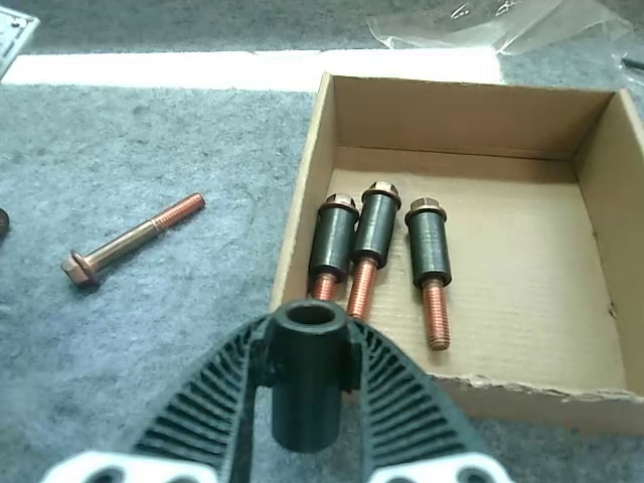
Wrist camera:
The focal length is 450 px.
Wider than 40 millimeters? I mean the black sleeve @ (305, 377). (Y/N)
N.
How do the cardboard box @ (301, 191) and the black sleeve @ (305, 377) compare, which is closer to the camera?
black sleeve
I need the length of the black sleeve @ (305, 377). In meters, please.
0.040
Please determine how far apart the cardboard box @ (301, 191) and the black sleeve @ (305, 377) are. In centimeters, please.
9.2
